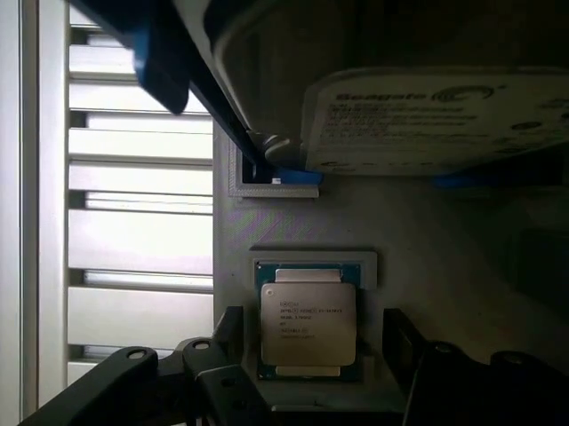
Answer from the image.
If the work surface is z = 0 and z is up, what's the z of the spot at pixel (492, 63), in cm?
about 12.4cm

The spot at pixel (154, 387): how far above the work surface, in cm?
about 8.1cm

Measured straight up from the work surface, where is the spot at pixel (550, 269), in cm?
about 1.7cm

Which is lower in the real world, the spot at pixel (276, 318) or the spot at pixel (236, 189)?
the spot at pixel (276, 318)

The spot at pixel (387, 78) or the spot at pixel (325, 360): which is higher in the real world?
the spot at pixel (387, 78)

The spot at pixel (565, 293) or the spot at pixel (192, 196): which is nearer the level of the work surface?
the spot at pixel (192, 196)

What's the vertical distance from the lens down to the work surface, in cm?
about 16.6cm

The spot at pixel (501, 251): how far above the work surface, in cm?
about 0.0cm

